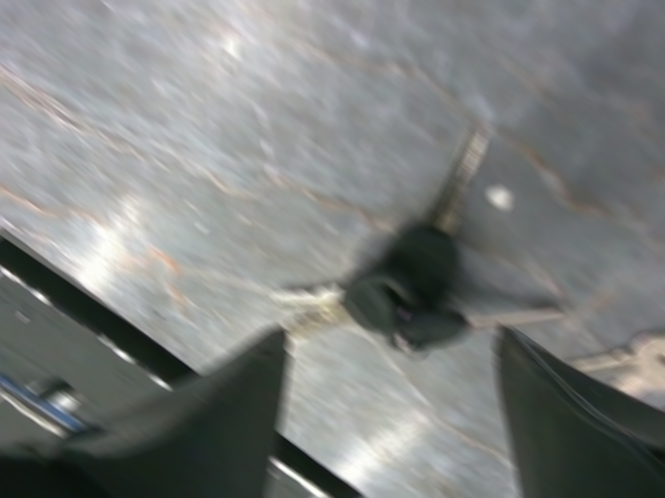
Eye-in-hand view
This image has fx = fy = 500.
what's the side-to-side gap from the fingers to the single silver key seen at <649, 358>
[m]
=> 0.096 m to the right.
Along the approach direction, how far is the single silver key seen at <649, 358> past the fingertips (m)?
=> 0.014 m.
